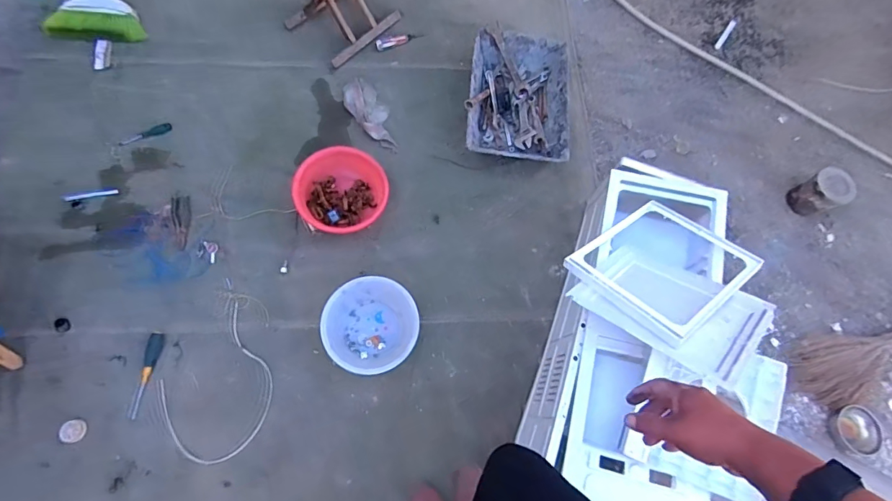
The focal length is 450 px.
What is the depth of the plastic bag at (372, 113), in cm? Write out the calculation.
Opposite edges: (343, 87), (396, 148)
Real span parallel to the image plane ≈ 25.7 cm
Apparent span = √((396 − 343)² + (148 − 87)²) = 81 px
Depth = focal length × real span / apparent span = 450 × 25.7 / 81 = 142.8 cm
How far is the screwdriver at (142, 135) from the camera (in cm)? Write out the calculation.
Opposite edges: (118, 143), (172, 125)
Real span parallel to the image plane ≈ 16.8 cm
Apparent span = √((172 − 118)² + (143 − 125)²) = 57 px
Depth = focal length × real span / apparent span = 450 × 16.8 / 57 = 132.6 cm
